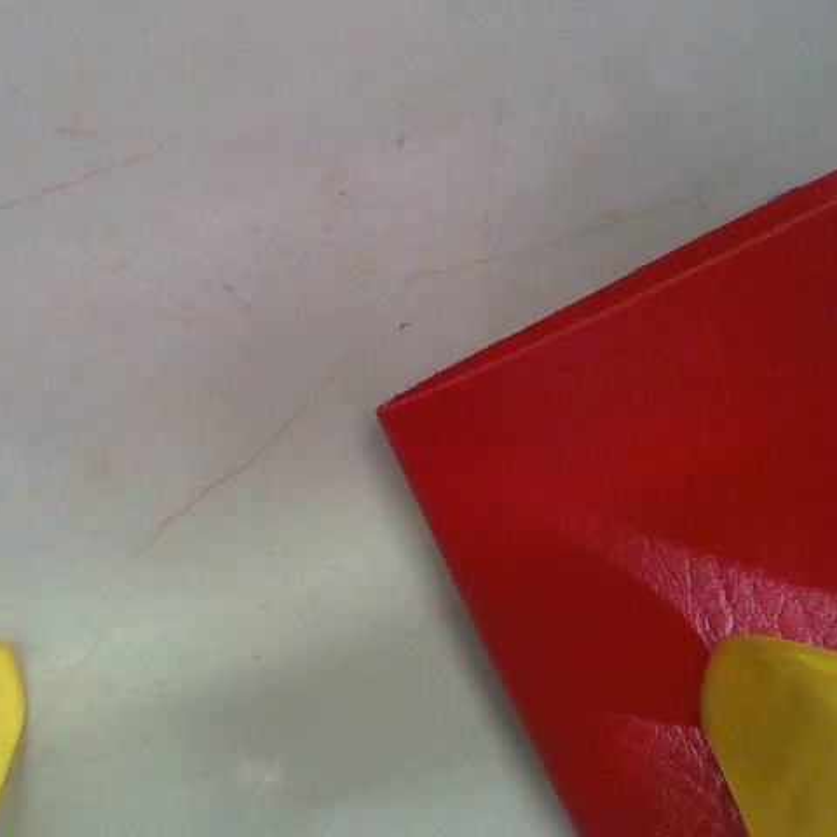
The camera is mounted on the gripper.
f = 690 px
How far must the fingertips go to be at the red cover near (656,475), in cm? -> Distance is 4.8 centimetres.
